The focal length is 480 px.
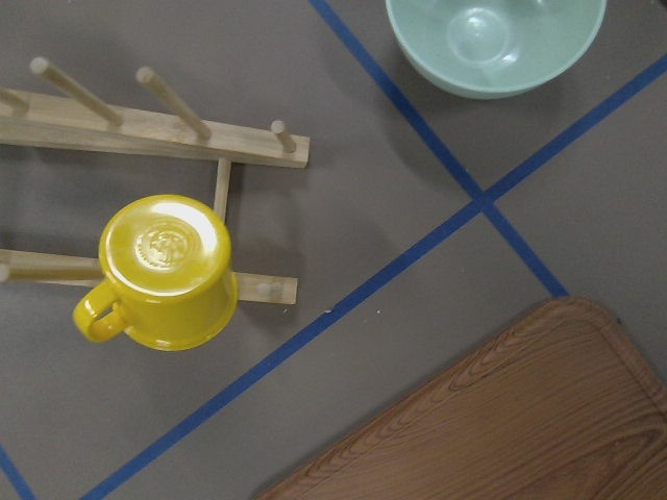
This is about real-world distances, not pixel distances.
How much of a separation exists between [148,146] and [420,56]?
19.6 cm

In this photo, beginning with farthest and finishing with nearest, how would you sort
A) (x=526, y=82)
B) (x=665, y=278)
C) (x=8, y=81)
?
(x=8, y=81)
(x=665, y=278)
(x=526, y=82)

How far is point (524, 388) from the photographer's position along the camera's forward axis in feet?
1.046

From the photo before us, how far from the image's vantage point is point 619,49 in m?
0.344

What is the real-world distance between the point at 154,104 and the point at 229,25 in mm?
83

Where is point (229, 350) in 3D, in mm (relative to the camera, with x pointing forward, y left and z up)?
(351, 75, -71)

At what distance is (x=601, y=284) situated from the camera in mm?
334

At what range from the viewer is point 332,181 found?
35.3 centimetres

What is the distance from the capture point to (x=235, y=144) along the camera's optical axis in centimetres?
32.8

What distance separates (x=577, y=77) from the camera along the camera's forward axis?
345 millimetres

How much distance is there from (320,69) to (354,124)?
1.95 inches

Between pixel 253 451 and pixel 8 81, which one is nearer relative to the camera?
pixel 253 451

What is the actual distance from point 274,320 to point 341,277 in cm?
5.7

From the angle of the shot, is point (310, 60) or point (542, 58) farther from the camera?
point (310, 60)

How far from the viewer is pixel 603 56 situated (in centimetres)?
34.4

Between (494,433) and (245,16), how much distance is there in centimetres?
34.8

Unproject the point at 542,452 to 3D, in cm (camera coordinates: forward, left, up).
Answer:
(31.5, -13.6, -13.1)

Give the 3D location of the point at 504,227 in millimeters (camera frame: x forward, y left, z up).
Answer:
(342, -121, 17)

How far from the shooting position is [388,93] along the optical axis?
35.4 cm

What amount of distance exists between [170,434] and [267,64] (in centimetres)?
28.2

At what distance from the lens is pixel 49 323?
1.188ft

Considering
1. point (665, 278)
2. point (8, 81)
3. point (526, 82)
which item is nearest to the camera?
point (526, 82)
